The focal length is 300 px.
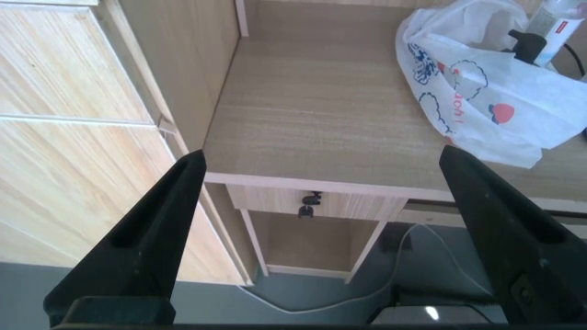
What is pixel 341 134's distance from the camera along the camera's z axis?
1.498ft

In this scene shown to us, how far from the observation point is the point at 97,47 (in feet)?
0.81

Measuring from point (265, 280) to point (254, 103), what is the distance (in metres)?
0.69

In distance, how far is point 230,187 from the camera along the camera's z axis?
476mm

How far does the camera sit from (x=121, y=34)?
0.25 metres

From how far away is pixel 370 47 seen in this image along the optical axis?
1.914 feet

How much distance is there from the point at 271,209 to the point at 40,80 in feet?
1.14

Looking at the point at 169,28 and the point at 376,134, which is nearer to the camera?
the point at 169,28

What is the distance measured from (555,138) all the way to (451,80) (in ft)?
0.45

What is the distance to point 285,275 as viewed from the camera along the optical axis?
1.00 metres

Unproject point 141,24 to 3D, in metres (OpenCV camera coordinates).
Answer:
(-0.132, -0.122, 0.267)

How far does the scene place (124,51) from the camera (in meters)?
0.26

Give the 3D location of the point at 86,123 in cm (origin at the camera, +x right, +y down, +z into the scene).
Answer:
(-22.3, -4.4, 32.9)

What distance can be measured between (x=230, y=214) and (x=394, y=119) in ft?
1.14

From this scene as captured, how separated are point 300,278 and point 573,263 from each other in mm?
988

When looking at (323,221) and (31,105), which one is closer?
(31,105)

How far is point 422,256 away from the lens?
3.397 feet

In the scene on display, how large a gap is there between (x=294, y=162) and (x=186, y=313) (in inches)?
30.20

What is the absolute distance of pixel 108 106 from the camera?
1.000 ft

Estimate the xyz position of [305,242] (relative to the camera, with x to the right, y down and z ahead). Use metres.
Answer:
(0.037, 0.243, 0.955)

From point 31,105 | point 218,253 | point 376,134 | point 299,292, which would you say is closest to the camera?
point 31,105

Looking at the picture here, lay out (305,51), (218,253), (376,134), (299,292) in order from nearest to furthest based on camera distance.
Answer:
(376,134), (305,51), (218,253), (299,292)

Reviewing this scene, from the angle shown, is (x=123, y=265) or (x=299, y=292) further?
(x=299, y=292)
